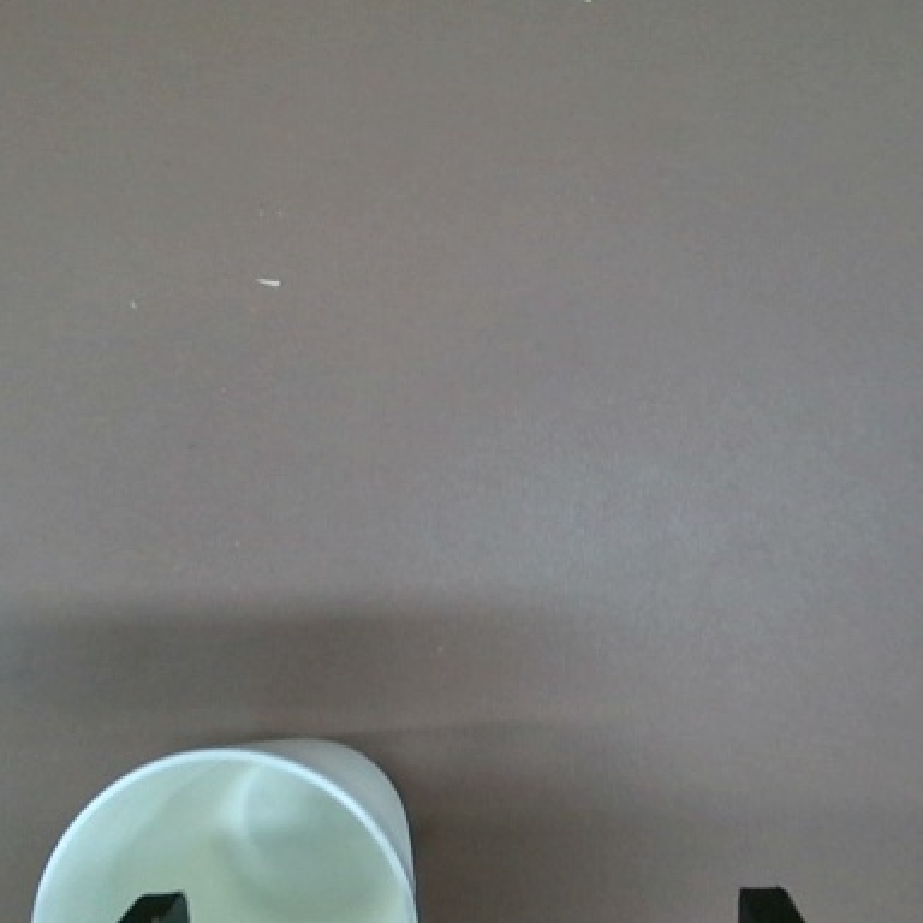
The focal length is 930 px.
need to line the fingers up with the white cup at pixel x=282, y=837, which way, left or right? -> It's left for the white cup at pixel x=282, y=837.
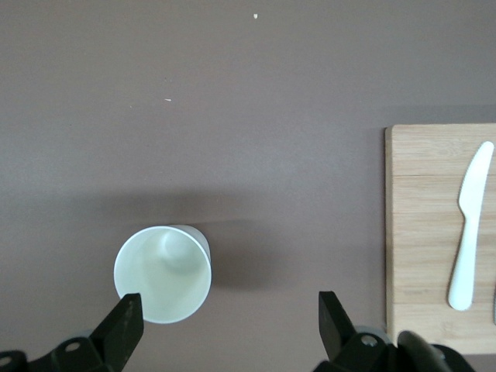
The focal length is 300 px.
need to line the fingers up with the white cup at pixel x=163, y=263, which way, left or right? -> It's left for the white cup at pixel x=163, y=263.
